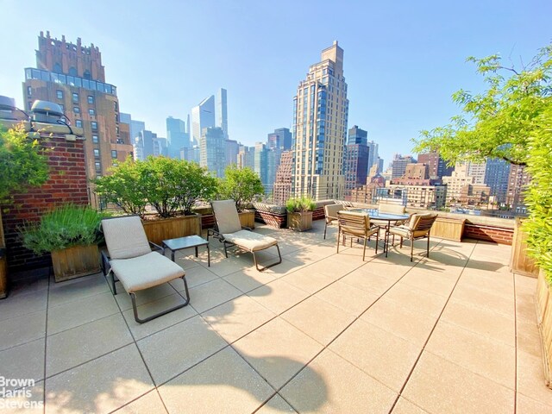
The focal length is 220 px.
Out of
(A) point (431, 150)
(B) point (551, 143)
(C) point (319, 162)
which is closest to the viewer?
(B) point (551, 143)

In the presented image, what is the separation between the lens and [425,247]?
16.2 ft

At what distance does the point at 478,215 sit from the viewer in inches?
227

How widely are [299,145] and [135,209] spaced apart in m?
58.3

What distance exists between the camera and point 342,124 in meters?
61.4

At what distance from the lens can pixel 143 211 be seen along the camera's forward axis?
478cm

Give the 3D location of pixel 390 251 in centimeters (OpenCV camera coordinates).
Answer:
(246, 96, 463)

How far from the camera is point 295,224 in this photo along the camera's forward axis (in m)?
6.19

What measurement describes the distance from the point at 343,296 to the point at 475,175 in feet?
146

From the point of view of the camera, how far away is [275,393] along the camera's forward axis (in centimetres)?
149

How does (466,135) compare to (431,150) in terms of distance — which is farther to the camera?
(431,150)

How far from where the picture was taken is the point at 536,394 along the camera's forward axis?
151cm

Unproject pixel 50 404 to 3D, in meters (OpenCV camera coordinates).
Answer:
(-1.47, 1.29, 1.40)

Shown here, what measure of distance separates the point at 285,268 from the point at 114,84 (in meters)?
61.5

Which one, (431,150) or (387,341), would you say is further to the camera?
(431,150)

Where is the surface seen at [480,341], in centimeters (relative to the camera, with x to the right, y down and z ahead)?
(193, 127, 203)

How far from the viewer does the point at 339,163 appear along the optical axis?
61.9 m

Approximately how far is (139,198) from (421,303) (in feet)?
16.4

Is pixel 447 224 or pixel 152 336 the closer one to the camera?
pixel 152 336

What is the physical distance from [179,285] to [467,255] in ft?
17.8

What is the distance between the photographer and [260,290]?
9.57 ft

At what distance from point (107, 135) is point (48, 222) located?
48.3m

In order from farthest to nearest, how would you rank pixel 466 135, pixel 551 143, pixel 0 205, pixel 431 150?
pixel 431 150 > pixel 466 135 > pixel 0 205 > pixel 551 143
